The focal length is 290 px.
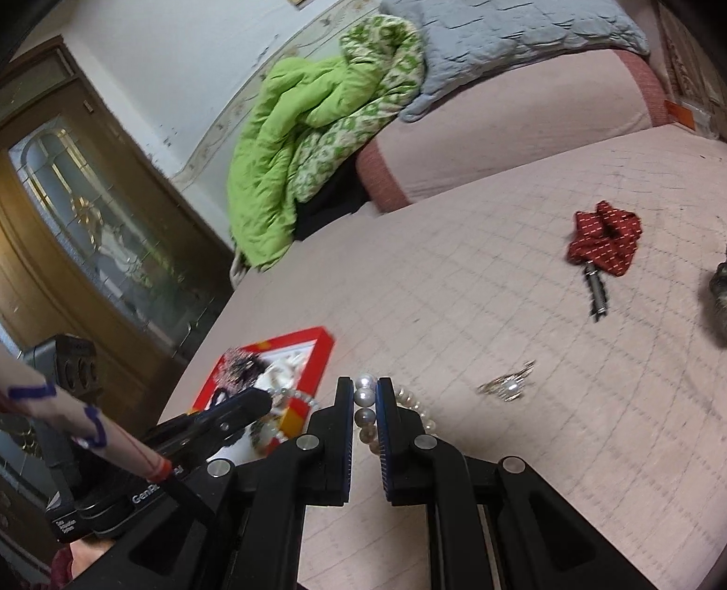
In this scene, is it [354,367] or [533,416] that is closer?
[533,416]

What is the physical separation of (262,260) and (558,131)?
31.65 inches

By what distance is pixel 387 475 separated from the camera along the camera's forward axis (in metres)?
0.068

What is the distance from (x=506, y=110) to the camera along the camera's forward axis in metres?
0.425

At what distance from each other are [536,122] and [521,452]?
55.9 centimetres

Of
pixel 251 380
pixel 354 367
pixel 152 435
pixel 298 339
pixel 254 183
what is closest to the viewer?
pixel 152 435

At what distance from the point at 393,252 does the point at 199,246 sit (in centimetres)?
106.4

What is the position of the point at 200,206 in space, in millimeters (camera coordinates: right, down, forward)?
(-765, -430, 1160)

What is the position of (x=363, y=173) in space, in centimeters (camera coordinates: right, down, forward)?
(-0.1, -29.4, 65.4)

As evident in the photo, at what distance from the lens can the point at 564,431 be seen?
0.143 metres

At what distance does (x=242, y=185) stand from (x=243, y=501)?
2.927 feet

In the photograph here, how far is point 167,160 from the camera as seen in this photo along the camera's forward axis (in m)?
1.027

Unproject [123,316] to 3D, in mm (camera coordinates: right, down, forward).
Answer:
(-919, 65, 819)

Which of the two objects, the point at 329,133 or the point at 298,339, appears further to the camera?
the point at 329,133

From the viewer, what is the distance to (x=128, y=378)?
2.544 feet

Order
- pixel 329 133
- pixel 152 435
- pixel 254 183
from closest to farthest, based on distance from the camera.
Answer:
pixel 152 435
pixel 329 133
pixel 254 183

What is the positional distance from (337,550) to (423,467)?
17.8cm

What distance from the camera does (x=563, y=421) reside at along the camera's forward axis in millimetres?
149

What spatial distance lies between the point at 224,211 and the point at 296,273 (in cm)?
85.0

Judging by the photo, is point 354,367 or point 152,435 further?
point 354,367

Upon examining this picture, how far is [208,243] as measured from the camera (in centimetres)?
119.4

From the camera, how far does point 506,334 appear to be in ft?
0.773

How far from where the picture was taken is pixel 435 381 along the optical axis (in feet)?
0.805
